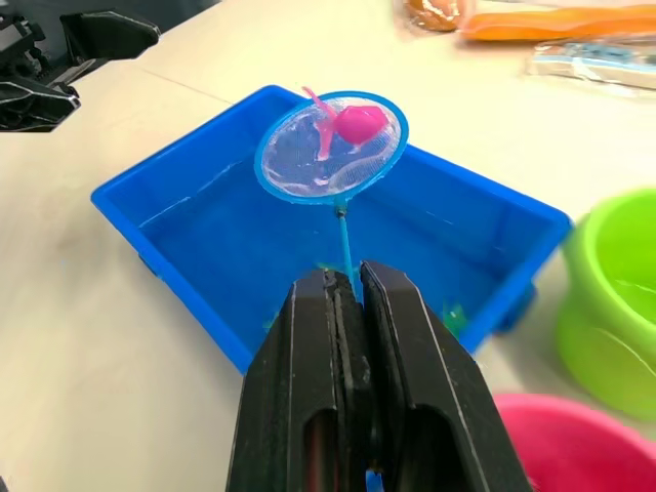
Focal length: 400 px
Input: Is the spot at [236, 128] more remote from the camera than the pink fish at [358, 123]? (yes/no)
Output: Yes
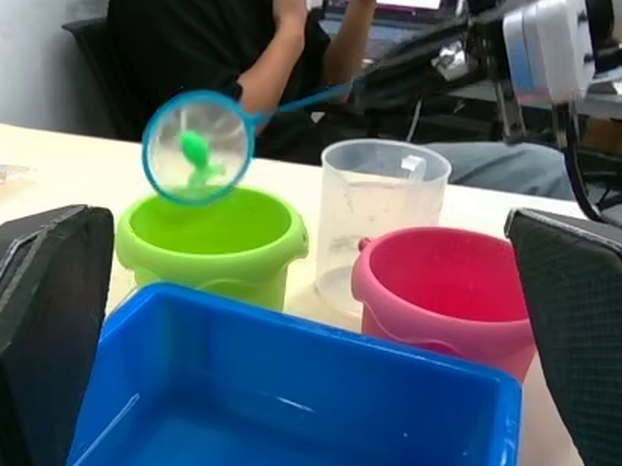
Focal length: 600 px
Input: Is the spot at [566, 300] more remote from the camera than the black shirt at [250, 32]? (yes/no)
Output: No
